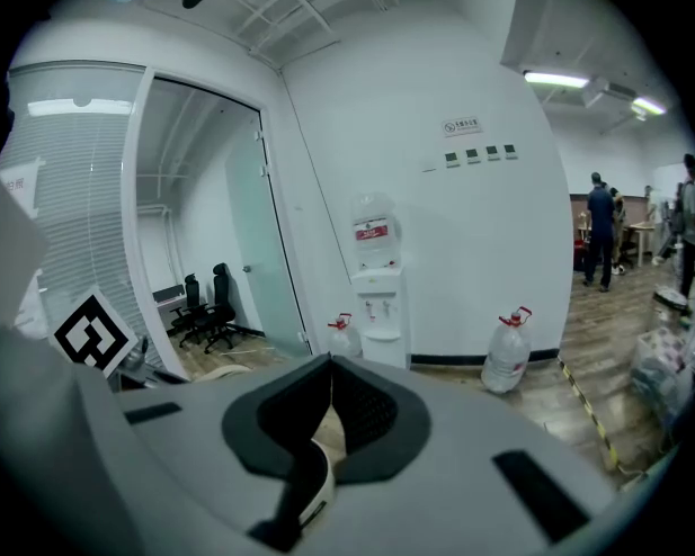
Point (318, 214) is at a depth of 48.1 inches.
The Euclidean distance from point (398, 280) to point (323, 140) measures 44.7 inches.
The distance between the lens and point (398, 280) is 34.0 inches.
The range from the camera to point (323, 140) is 41.0 inches.
